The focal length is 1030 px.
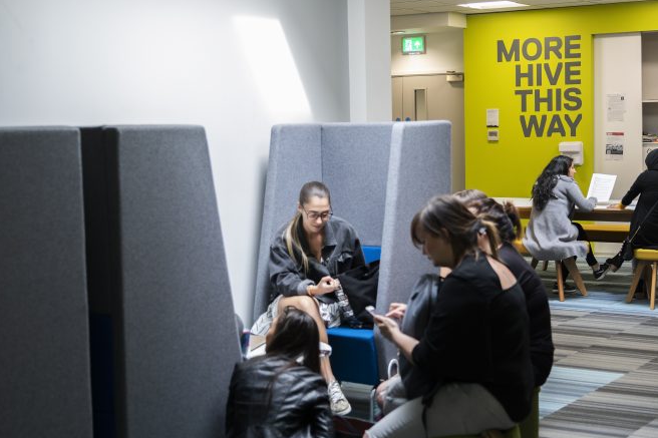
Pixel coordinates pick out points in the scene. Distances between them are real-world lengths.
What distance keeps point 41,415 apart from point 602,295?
6.76 metres

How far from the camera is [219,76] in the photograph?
233 inches

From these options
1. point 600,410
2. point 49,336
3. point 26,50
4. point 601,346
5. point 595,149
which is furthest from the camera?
point 595,149

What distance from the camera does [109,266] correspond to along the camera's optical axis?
3.98 metres

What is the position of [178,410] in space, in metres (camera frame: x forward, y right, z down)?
(4.19, -0.61, 0.78)

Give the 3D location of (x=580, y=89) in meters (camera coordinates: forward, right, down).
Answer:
(12.48, 3.06, -1.58)

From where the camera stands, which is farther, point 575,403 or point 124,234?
point 575,403

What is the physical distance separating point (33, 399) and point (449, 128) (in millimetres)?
3178

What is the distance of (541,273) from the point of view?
10830 mm

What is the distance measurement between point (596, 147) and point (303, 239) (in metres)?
7.74

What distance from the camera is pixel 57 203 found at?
12.2 feet

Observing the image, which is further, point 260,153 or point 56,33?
point 260,153

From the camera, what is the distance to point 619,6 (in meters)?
12.2

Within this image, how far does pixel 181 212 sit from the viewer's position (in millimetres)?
4184

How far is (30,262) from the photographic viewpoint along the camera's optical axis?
3.63m

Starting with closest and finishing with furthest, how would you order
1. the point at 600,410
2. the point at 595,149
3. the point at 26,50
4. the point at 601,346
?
the point at 26,50, the point at 600,410, the point at 601,346, the point at 595,149

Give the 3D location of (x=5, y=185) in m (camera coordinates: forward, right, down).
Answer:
(3.53, -1.09, -0.11)

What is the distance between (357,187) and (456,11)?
734 cm

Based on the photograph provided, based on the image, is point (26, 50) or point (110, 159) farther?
point (26, 50)

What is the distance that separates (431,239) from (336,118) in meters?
3.33

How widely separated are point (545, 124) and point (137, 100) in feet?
27.3

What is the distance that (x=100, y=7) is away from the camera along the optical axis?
16.8ft

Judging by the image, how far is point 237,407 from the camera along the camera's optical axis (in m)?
3.97
